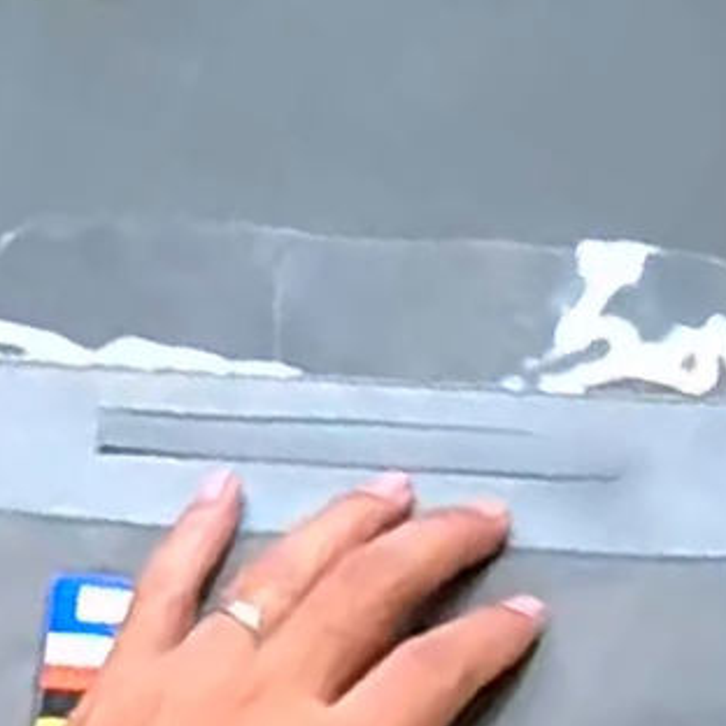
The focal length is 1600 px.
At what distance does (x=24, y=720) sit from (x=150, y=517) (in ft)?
0.21

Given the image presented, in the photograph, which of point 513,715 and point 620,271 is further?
point 620,271

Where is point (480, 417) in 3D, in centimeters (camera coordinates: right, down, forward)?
(3.2, 1.5, 43.7)

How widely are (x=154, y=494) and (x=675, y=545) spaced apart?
0.461 ft

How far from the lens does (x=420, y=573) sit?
0.39 m

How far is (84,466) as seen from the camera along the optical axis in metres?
0.44

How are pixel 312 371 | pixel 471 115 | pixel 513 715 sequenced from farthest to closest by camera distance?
pixel 471 115 → pixel 312 371 → pixel 513 715

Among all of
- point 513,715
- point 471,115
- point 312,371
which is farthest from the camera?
point 471,115

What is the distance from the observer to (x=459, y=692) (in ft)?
1.23

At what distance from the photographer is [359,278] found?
46.6 cm

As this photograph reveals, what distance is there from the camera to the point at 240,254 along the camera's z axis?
471 millimetres

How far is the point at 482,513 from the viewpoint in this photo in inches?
16.30

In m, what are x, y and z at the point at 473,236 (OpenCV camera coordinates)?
(0.032, -0.036, 0.474)

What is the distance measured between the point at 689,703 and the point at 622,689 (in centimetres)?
1.7

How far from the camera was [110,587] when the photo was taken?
16.61 inches

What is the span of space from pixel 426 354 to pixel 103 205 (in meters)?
0.11

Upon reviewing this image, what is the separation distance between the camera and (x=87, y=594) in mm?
420

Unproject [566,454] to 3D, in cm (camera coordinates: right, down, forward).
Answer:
(5.5, 2.5, 43.1)

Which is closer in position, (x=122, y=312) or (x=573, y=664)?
(x=573, y=664)

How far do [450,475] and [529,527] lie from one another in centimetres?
2.5

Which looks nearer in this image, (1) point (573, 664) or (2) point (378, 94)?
(1) point (573, 664)

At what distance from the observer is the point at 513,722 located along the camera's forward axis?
40.3 cm
